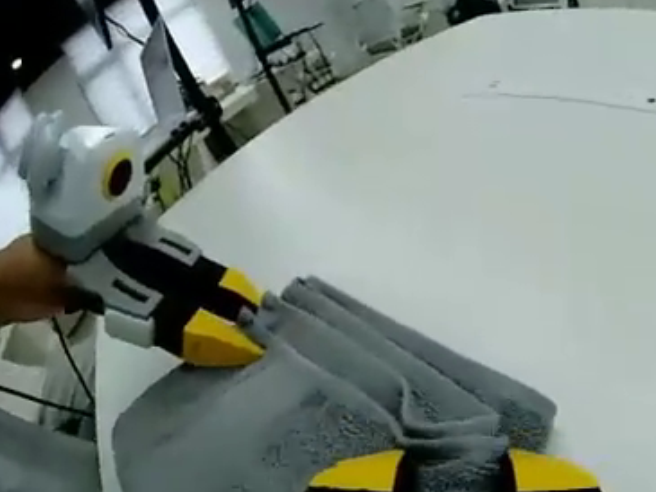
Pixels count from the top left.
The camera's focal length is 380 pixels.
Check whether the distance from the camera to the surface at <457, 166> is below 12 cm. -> No
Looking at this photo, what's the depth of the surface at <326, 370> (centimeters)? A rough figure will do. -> 17 cm
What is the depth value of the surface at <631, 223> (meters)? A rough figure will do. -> 0.17 m
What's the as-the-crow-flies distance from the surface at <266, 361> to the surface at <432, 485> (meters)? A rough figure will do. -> 0.12 m
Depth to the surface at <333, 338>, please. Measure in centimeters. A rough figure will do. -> 19 cm
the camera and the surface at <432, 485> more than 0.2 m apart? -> No
